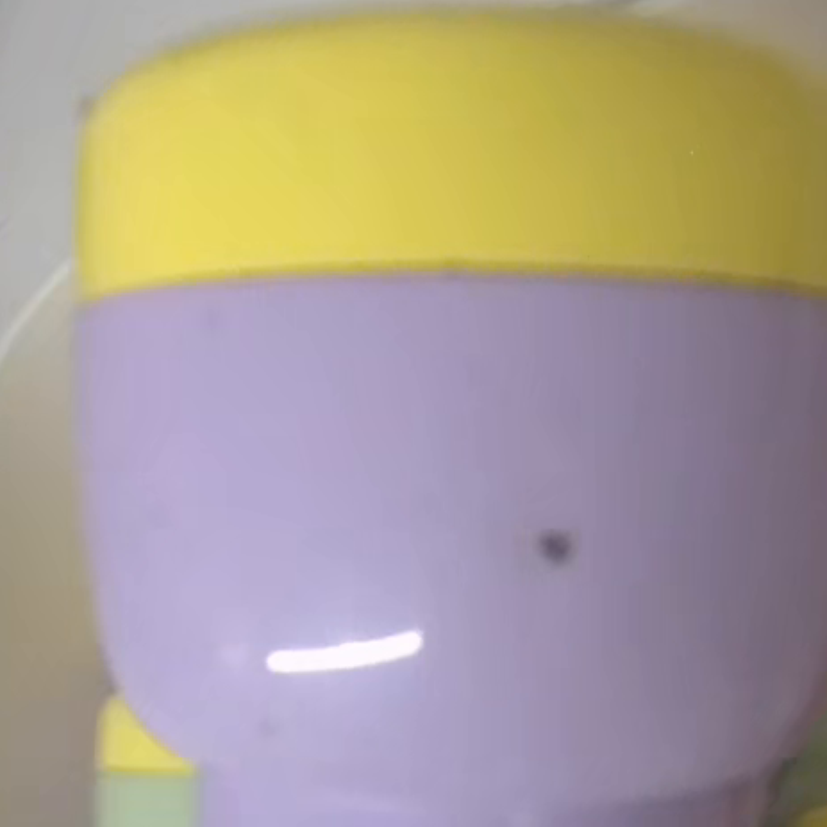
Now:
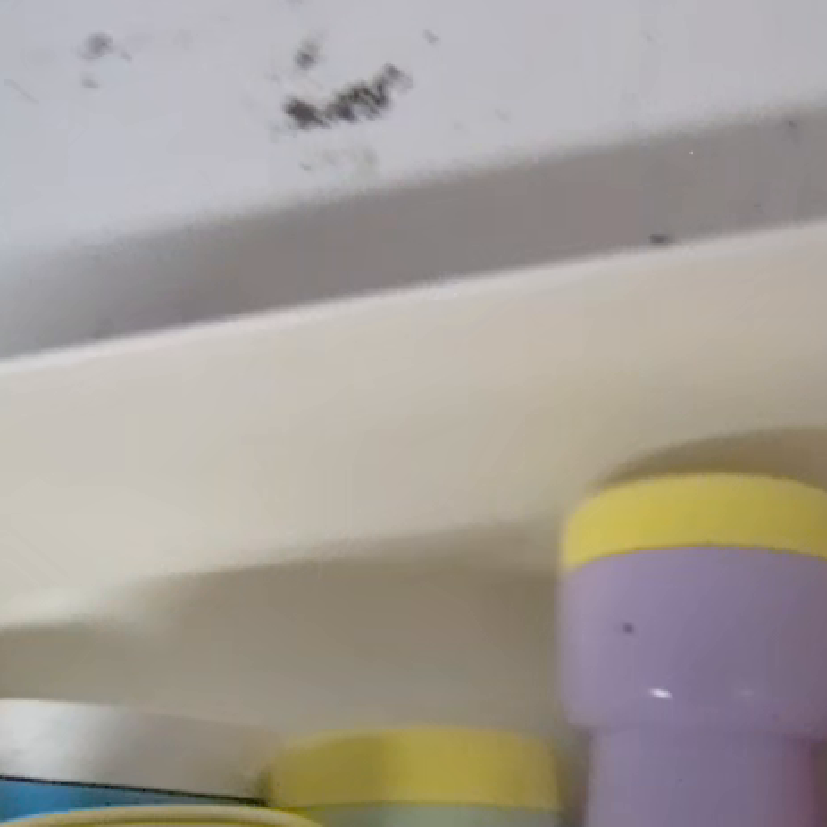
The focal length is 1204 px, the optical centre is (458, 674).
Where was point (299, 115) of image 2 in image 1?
out of view
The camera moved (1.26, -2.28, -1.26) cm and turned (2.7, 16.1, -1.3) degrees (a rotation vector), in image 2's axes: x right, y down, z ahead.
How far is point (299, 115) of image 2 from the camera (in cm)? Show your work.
Match in image 1: out of view, so can't triangulate
Estimated depth ≈ 25.8 cm
